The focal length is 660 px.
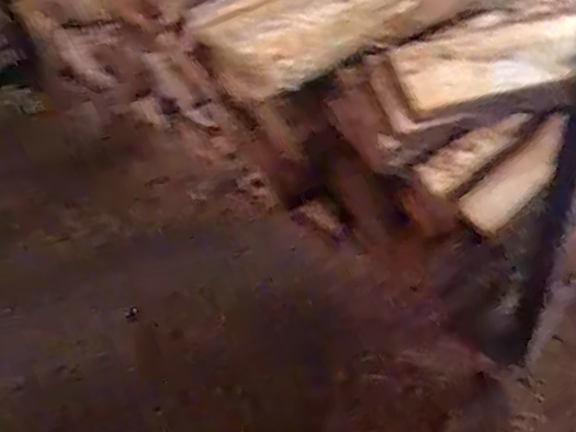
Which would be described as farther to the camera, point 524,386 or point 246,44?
point 524,386

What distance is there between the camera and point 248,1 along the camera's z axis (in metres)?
1.112

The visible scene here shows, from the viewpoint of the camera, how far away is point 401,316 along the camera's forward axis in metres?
1.136

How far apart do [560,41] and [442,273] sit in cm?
44.2

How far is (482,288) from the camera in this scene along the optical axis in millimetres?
1074

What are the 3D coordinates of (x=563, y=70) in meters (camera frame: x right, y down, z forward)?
(0.464, -0.247, 1.047)

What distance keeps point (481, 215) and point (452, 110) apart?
6.99 inches

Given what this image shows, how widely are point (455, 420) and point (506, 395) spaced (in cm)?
12.4

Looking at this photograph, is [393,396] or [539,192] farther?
[393,396]

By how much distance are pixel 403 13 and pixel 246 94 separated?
0.976 feet

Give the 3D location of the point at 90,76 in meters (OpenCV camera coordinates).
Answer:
(-0.451, -0.329, 1.646)

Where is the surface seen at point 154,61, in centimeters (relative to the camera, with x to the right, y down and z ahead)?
(-27.8, -32.9, 147.1)

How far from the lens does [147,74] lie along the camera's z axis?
60.80 inches

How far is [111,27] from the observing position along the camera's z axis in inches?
58.17

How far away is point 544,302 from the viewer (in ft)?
3.647

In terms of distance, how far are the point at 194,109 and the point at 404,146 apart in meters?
0.641

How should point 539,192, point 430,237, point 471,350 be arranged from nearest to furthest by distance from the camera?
point 539,192 → point 430,237 → point 471,350

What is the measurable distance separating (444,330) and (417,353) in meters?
0.070

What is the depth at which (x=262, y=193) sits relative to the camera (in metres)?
1.414

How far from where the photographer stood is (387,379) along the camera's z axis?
3.940ft

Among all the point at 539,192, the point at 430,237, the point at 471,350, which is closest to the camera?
the point at 539,192

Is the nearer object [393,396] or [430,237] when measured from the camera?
[430,237]

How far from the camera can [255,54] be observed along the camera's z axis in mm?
1073
